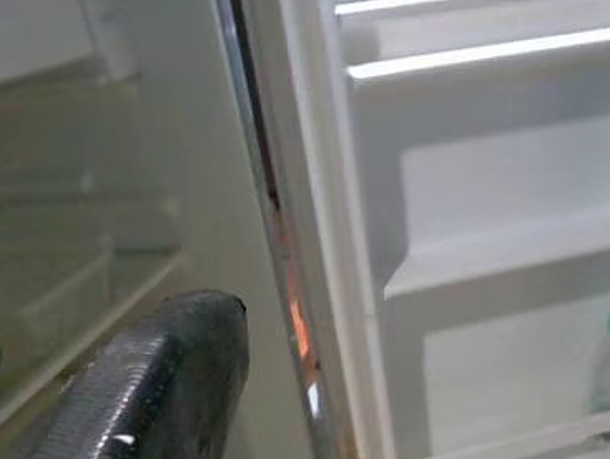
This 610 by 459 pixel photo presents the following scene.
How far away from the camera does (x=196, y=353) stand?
7.9 centimetres

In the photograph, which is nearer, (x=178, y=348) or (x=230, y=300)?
(x=178, y=348)

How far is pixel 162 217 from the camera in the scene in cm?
69.4

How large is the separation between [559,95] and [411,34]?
180mm

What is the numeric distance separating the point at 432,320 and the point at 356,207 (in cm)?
20.6

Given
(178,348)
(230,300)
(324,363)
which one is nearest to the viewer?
(178,348)

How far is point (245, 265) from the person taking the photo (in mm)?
694

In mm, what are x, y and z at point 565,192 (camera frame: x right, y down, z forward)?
(264, -39, 661)

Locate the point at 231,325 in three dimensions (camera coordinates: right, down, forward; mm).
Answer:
(-10, 13, 95)

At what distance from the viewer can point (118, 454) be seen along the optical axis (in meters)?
0.06

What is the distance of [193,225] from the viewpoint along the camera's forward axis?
68.9 cm

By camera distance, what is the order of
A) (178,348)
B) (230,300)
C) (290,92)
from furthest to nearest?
(290,92) → (230,300) → (178,348)

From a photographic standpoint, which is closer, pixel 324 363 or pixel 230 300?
pixel 230 300

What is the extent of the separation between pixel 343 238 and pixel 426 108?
144 millimetres

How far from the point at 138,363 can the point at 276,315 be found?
644 mm

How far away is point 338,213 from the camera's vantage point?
1.924ft

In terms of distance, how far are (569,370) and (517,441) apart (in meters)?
0.10

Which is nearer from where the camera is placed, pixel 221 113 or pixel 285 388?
pixel 221 113

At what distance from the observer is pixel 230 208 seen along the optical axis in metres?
0.67

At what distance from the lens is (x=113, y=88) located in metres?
0.65

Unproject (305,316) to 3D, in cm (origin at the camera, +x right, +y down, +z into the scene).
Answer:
(0.0, 9.1, 69.9)

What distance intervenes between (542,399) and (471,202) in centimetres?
27.7

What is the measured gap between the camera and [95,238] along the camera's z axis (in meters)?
0.73
